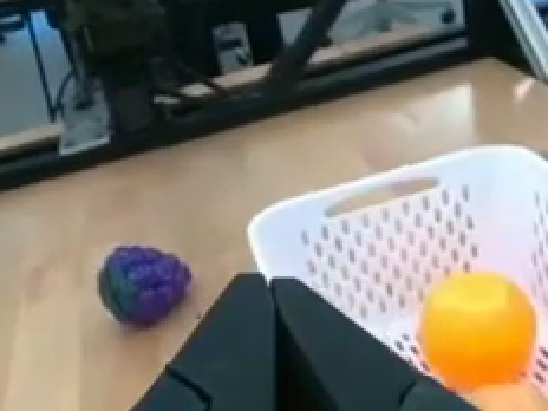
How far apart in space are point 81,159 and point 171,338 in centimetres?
32.8

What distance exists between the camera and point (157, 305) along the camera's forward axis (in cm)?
46.4

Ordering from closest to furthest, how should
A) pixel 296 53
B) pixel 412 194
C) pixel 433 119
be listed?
pixel 412 194, pixel 433 119, pixel 296 53

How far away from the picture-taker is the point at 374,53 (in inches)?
31.88

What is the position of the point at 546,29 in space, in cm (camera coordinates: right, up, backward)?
(27.0, 17.6, -78.4)

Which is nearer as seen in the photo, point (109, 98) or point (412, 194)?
point (412, 194)

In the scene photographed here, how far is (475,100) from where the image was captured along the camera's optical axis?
68.8 cm

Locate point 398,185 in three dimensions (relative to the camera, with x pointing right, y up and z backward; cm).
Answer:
(6.4, 1.1, -40.8)

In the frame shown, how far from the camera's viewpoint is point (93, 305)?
51.3 centimetres

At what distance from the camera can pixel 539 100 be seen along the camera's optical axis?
0.66 meters

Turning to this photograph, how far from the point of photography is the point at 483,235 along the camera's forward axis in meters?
0.42

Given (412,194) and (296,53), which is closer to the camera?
(412,194)

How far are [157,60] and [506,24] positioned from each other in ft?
1.12

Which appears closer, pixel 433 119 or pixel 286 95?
pixel 433 119

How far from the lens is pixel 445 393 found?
0.240 ft

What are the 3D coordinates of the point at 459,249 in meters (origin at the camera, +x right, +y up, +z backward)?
(0.098, -0.023, -0.420)

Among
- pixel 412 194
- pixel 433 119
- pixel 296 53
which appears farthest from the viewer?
pixel 296 53

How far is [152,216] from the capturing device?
615 mm

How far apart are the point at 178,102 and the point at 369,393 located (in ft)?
2.41

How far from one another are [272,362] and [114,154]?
26.94 inches

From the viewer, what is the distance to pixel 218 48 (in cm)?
110.3

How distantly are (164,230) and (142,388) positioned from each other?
7.31 inches

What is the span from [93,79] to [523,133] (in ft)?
1.30
